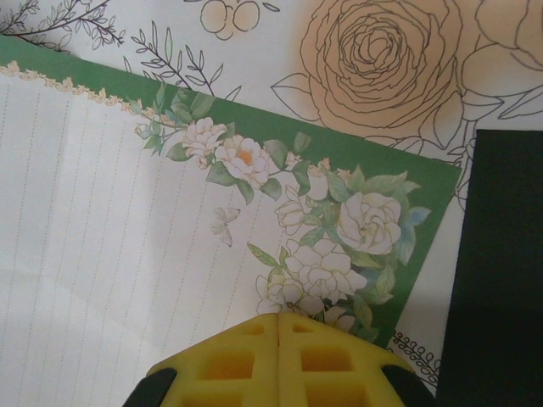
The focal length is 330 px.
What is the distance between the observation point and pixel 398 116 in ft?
0.26

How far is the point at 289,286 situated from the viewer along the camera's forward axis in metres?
0.09

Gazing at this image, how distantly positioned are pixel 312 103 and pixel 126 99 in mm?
64

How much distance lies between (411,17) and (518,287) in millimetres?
65

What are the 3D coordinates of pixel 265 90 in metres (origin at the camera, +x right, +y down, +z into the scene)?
(-0.002, -0.031, 0.090)

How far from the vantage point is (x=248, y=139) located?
0.307 ft

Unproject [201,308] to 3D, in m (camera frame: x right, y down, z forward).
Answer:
(-0.023, 0.033, 0.105)

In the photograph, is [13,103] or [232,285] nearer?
[232,285]

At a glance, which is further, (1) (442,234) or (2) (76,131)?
(2) (76,131)

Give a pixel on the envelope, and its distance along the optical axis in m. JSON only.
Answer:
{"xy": [501, 271], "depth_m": 0.072}

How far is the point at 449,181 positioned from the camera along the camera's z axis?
0.07m

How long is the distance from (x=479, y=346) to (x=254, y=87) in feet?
0.28

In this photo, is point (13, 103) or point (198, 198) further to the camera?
point (13, 103)

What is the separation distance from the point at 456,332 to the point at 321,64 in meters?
0.07

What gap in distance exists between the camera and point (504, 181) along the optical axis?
0.233ft

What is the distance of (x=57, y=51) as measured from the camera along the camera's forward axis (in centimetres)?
12.0

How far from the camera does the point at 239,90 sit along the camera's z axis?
9.3cm

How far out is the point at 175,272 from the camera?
108 millimetres
